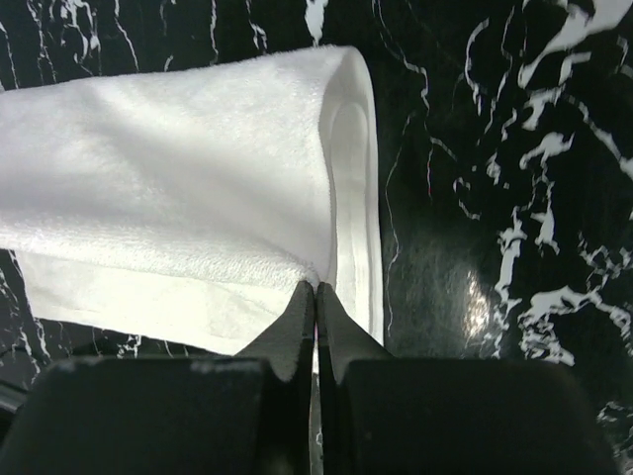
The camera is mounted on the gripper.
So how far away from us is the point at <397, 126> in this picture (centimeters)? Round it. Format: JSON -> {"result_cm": 20}
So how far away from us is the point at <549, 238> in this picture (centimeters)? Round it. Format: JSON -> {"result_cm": 19}
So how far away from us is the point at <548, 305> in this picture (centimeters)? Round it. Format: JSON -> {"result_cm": 20}
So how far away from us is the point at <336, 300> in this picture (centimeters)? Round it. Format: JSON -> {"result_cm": 12}
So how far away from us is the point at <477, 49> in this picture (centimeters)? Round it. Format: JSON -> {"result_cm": 18}
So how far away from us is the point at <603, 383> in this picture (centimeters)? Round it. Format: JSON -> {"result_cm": 20}
